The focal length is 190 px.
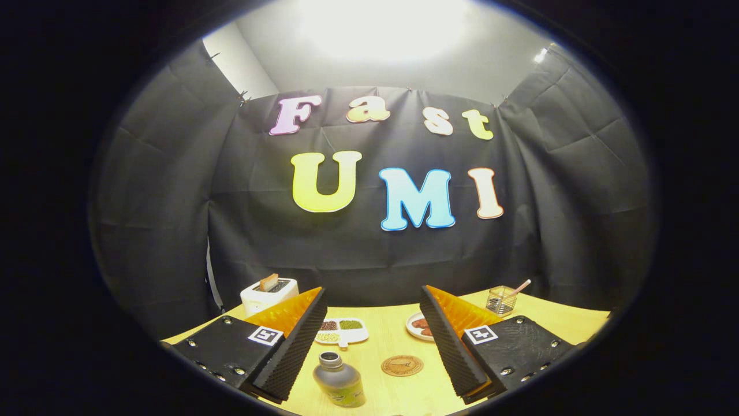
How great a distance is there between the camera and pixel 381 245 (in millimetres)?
739

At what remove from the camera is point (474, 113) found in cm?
95.3

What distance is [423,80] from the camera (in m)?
1.251

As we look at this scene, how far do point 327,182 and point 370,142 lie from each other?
0.301 metres

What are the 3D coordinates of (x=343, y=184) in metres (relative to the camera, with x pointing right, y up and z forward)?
(-0.129, 0.150, 0.769)

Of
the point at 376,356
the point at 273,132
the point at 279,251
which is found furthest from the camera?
the point at 273,132

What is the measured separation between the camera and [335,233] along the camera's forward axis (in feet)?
2.406

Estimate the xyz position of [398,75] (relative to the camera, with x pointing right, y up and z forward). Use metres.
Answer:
(0.209, 1.443, 1.247)

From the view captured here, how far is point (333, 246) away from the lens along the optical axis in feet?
2.376

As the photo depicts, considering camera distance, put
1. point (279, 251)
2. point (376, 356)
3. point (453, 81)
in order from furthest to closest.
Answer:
point (453, 81) > point (279, 251) > point (376, 356)

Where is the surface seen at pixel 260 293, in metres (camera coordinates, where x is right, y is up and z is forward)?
(-0.298, -0.231, 0.387)

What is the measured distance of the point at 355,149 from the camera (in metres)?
0.814

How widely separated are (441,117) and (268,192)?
1023 millimetres

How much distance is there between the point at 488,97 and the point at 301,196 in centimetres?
180.5

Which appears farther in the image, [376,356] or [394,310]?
[394,310]

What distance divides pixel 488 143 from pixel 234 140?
1467 mm

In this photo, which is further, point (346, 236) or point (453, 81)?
point (453, 81)

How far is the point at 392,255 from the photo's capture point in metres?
0.736

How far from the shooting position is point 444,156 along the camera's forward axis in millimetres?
850

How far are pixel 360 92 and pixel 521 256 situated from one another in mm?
1422

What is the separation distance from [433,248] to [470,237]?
194 millimetres

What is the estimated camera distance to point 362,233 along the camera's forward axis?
0.742m

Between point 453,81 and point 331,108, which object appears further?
point 453,81
